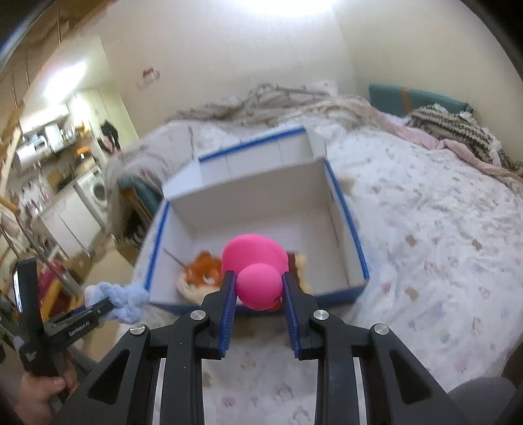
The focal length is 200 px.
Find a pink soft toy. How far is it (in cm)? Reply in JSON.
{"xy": [258, 262], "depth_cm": 11.6}
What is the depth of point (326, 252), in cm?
36.0
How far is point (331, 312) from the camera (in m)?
0.287
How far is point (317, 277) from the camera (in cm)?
33.7
